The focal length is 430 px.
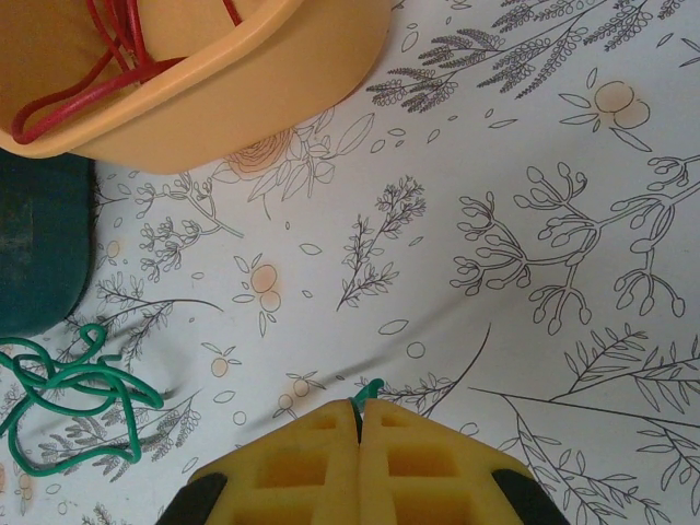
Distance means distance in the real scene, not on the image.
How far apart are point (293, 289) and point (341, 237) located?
0.028 meters

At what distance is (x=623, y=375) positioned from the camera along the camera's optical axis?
0.122 m

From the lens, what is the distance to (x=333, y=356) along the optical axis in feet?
0.523

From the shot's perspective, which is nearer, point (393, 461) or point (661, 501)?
point (393, 461)

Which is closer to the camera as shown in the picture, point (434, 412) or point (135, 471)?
point (434, 412)

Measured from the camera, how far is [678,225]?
121 mm

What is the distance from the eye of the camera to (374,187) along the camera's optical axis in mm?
161

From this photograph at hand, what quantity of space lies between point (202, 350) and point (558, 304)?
0.141 m

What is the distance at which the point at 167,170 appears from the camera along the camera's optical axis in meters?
0.183

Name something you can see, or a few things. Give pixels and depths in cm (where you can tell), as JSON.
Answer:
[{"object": "green cable", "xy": [88, 378]}, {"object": "red cable", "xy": [118, 30]}, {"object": "orange tray", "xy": [253, 98], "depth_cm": 14.4}, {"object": "flowered table", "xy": [525, 164], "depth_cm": 14.0}]

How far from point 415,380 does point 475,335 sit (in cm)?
2.6

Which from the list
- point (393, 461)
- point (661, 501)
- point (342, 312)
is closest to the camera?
point (393, 461)

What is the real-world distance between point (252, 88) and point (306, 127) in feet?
0.139

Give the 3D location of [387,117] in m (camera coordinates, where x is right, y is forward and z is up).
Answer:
(0.013, 0.162, 0.055)

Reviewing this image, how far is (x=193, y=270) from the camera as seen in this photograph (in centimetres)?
19.1

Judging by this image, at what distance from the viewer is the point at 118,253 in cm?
21.2

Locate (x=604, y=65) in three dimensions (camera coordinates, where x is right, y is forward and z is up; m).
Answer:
(0.080, 0.134, 0.063)

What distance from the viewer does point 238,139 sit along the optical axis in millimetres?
169
